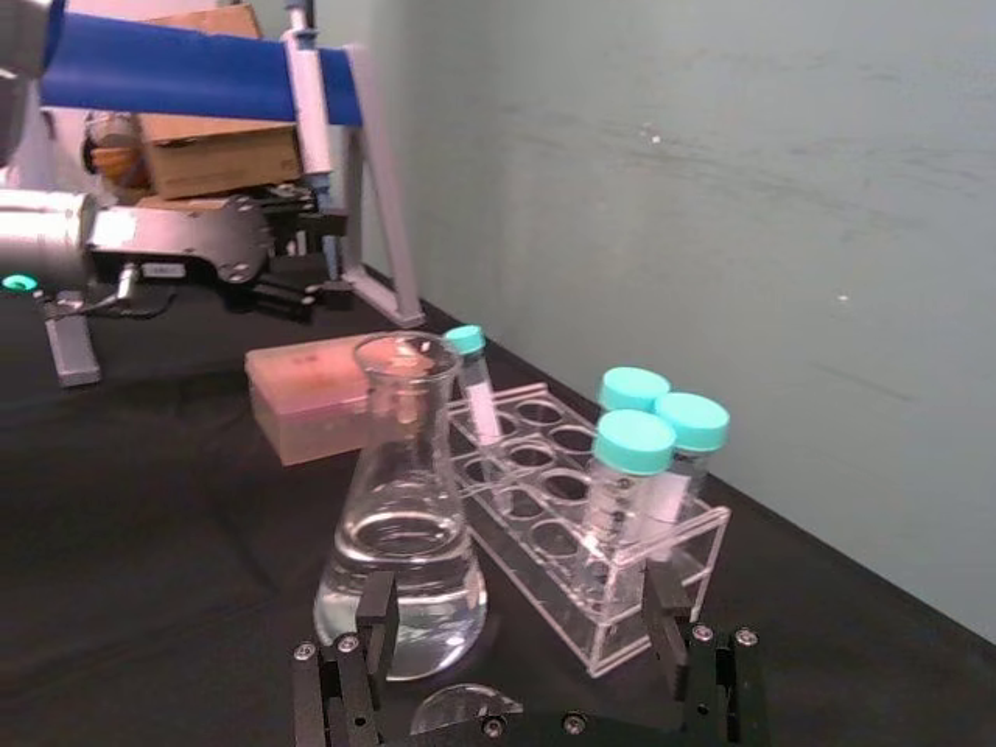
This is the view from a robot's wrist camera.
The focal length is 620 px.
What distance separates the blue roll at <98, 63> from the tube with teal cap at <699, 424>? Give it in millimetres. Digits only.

504

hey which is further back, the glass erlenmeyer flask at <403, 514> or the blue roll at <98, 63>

blue roll

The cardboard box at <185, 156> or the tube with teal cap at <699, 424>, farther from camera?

cardboard box

